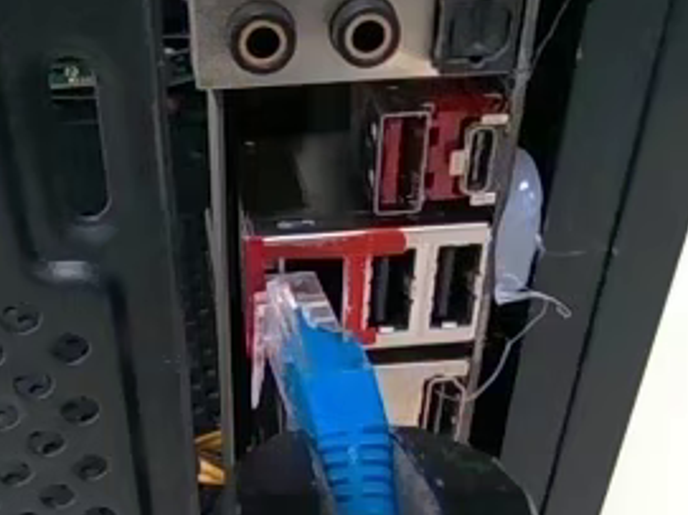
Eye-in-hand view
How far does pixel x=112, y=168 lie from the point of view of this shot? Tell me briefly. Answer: 11.8 cm or so.
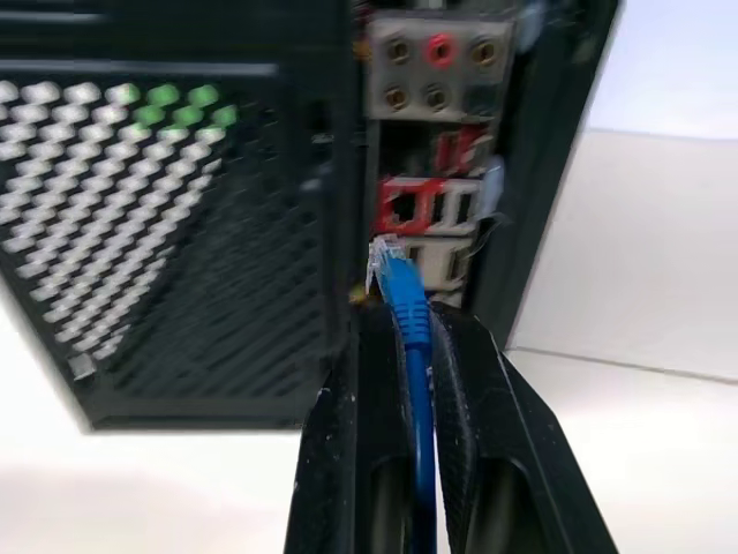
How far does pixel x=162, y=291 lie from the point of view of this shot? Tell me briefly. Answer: 16.6 cm or so.
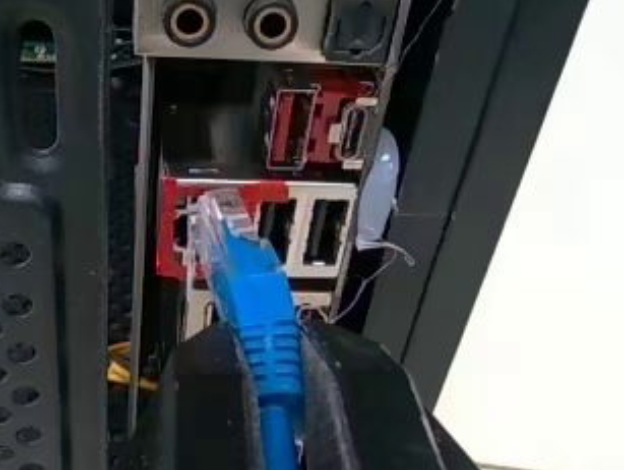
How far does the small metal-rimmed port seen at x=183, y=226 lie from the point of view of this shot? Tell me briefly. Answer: 13.3 cm or so.
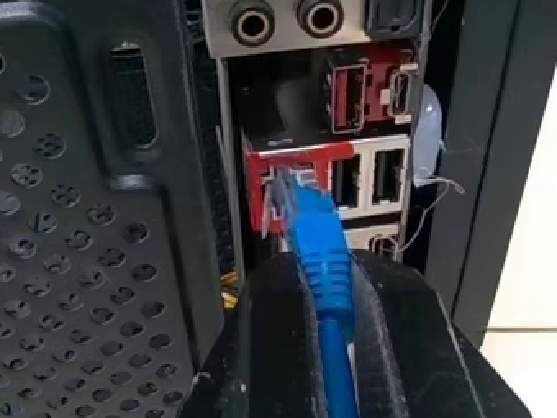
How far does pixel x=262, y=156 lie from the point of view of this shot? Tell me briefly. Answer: 12.6 cm or so.
